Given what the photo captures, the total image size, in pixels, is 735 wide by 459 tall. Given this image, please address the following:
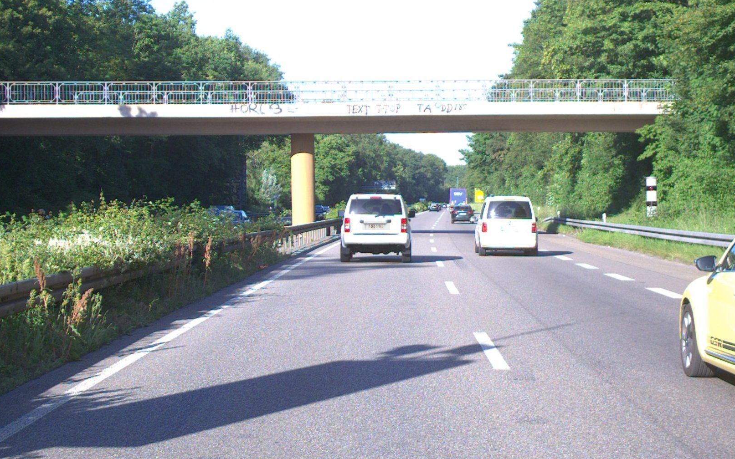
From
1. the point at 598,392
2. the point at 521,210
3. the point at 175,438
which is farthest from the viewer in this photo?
the point at 521,210

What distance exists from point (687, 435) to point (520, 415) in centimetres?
134

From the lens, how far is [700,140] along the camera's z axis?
5885 cm

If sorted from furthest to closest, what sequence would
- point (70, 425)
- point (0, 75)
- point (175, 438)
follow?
point (0, 75)
point (70, 425)
point (175, 438)

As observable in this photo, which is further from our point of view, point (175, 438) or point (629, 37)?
point (629, 37)

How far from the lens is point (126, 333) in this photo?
1741 cm

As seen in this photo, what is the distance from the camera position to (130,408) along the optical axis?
1144 cm

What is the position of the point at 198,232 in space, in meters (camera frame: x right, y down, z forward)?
(-2.94, 0.06, 27.23)

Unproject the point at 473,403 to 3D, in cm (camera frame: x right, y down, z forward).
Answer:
(80, 131, 1180)

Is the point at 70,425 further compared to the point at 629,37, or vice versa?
the point at 629,37

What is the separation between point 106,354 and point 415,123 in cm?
5664

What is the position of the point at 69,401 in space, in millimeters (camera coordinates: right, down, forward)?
(-2249, 1293, 11826)

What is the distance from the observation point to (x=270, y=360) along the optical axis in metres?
14.9

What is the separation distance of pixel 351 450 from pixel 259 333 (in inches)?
340

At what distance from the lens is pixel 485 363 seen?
14.7 metres

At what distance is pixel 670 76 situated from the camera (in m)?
69.5

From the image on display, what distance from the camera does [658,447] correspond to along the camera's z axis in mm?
9649

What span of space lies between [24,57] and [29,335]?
211 feet

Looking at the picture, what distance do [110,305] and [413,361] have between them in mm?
3460

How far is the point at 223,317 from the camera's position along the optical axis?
2041cm

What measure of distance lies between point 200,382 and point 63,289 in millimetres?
2370

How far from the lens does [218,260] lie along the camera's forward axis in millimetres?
27849

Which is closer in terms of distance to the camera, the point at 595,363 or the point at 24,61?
the point at 595,363
